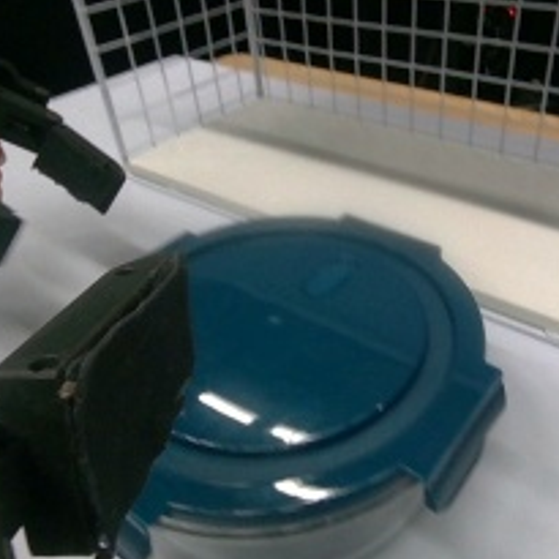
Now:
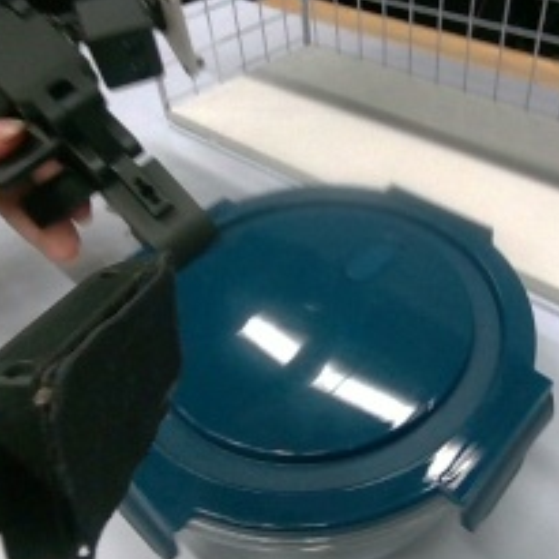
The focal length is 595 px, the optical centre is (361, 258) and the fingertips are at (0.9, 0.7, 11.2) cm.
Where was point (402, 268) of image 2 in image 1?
[358, 283]
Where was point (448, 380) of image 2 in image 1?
[406, 376]
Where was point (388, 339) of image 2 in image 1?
[347, 343]
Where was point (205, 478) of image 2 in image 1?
[177, 475]
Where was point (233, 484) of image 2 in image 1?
[205, 478]
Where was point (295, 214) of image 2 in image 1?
[255, 242]
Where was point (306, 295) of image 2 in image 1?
[269, 310]
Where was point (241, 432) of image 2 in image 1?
[210, 432]
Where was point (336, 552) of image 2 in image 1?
[311, 543]
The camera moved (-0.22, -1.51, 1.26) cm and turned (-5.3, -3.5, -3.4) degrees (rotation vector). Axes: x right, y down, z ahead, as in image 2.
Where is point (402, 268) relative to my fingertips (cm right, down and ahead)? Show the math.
In image 1: (358, 283)
Lens distortion: small
With the camera's turn undone = (358, 283) rotated by (5.3, 3.5, 3.4) degrees = (395, 229)
Parallax in y = 229 − 268 = -39 px
Pixels from centre = 229 − 258 = -29 px
Depth = (focal length × move down − pixels from centre × move ahead) ÷ parallax = (595 × (-1.51) − (-29) × 1.26) ÷ (-39) = (-898.45 − (-36.54)) ÷ (-39) = -861.91 ÷ (-39) = 22.1 cm
Right of the camera = (x − centre x) × depth ÷ focal length = (402 − 361) × 22.1 ÷ 595 = 1.5 cm
Down from the camera = (y − centre y) × depth ÷ focal length = (268 − 258) × 22.1 ÷ 595 = 0.4 cm
From the fingertips = (right, down, depth) − fingertips = (1.5, 0.4, 22.1) − (0.9, 0.7, 11.2) = (0.6, -0.3, 10.9) cm
Between the fingers? no
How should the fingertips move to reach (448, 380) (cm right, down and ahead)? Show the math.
In image 1: (406, 376)
Lens distortion: small
With the camera's turn undone = (406, 376) rotated by (5.3, 3.5, 3.4) degrees = (436, 324)
Parallax in y = 324 − 380 = -56 px
Pixels from centre = 324 − 258 = 66 px
Depth = (focal length × move down − pixels from centre × move ahead) ÷ parallax = (595 × (-1.51) − 66 × 1.26) ÷ (-56) = (-898.45 − 83.16) ÷ (-56) = -981.61 ÷ (-56) = 17.5 cm
Right of the camera = (x − centre x) × depth ÷ focal length = (448 − 361) × 17.5 ÷ 595 = 2.6 cm
Down from the camera = (y − centre y) × depth ÷ focal length = (380 − 258) × 17.5 ÷ 595 = 3.6 cm
From the fingertips = (right, down, depth) − fingertips = (2.6, 3.6, 17.5) − (0.9, 0.7, 11.2) = (1.7, 2.9, 6.3) cm
Between the fingers? no
